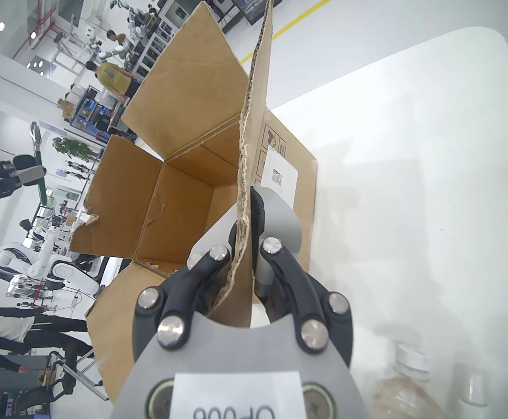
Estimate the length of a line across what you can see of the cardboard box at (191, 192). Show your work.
Actual span ≈ 37.6 cm
Endpoints: (95, 220), (314, 158)
Apparent span = √((314 - 95)² + (220 - 158)²) = 228 px
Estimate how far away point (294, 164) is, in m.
0.247
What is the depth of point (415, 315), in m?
0.189
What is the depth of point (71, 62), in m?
4.254
